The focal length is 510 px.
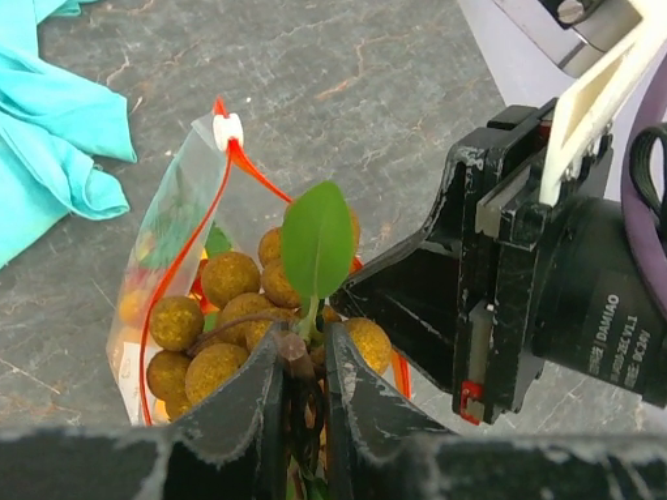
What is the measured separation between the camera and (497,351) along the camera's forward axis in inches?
6.33

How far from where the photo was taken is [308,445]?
13.1 cm

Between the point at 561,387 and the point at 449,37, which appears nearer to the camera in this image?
the point at 561,387

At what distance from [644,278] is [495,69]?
26.35 inches

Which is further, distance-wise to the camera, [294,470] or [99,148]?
[99,148]

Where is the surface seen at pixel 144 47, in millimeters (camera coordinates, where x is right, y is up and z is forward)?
(-189, 202, 506)

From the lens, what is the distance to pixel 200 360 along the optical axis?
0.163 m

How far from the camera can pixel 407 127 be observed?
62.3cm

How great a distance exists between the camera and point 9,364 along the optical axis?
36.9 cm

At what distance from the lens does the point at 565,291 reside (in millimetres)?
153

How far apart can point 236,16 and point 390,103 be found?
0.203 meters

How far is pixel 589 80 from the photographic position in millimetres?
128

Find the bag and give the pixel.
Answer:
(170, 236)

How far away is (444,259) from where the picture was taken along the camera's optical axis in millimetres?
186

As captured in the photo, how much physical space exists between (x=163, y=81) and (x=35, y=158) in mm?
174

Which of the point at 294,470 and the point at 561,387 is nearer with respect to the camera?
the point at 294,470

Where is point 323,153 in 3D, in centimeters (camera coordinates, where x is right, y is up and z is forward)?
(-1.2, 10.4, 55.7)

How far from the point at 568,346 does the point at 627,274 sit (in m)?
0.028
